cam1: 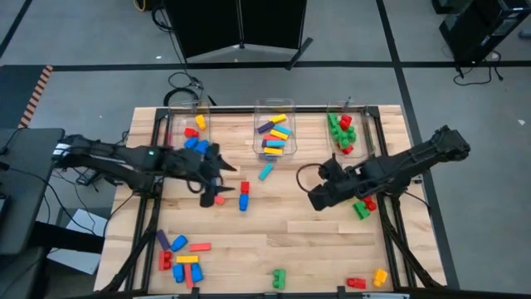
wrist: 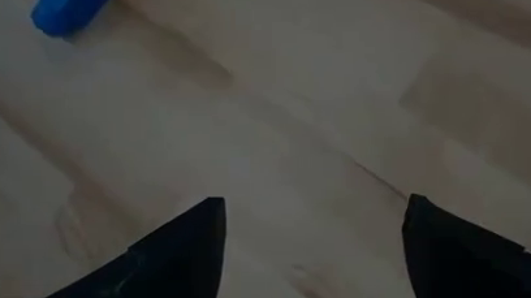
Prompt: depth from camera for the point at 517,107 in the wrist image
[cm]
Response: 25.5

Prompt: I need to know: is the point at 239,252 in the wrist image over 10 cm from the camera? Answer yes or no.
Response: yes

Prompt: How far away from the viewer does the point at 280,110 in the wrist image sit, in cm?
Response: 29.3

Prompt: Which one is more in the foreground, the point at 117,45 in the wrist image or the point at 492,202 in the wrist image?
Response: point at 492,202 in the wrist image

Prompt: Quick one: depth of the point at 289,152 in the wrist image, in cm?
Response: 28.9

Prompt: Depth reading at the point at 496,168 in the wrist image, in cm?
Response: 25.5

